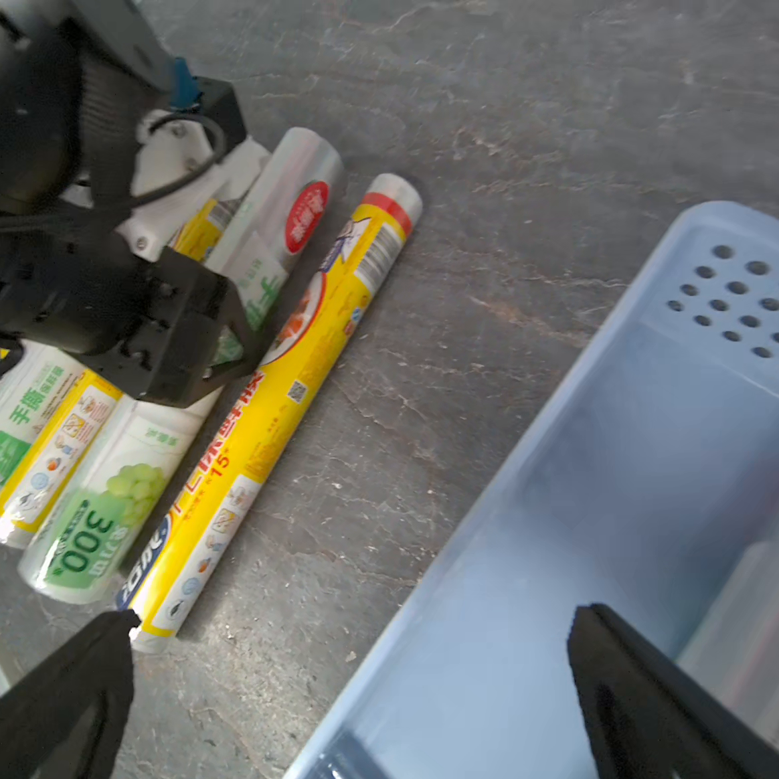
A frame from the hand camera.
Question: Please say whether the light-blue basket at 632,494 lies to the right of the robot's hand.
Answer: yes

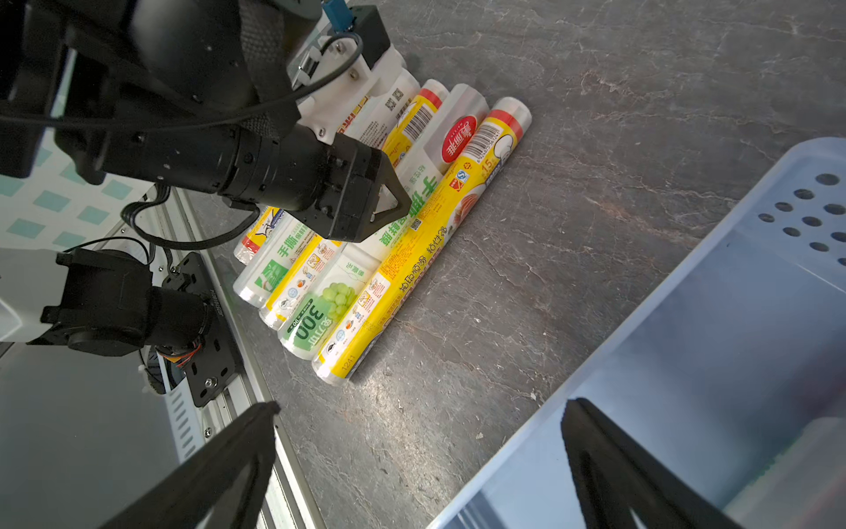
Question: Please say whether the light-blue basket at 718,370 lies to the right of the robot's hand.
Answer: yes

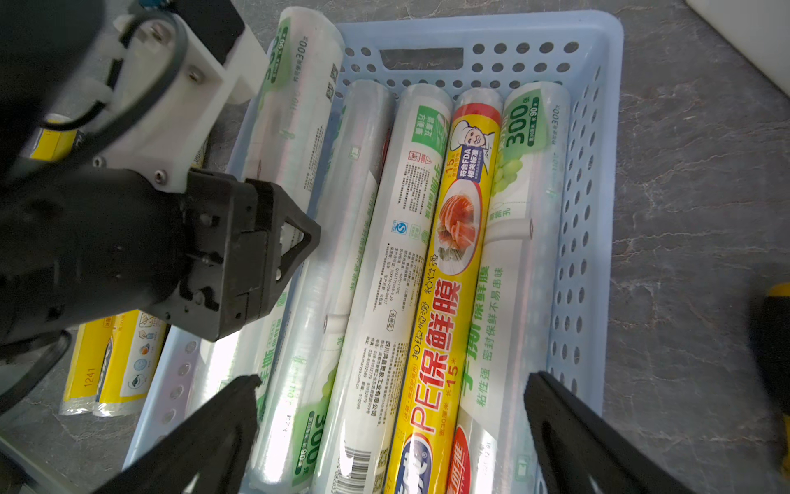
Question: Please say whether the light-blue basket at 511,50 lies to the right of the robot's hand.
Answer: yes

